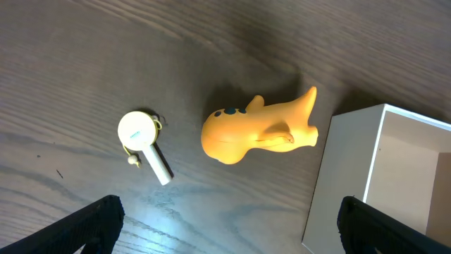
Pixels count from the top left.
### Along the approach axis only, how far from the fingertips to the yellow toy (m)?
0.161 metres

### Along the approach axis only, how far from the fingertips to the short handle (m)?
0.177 metres

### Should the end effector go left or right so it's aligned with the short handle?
left

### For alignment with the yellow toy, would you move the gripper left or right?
right

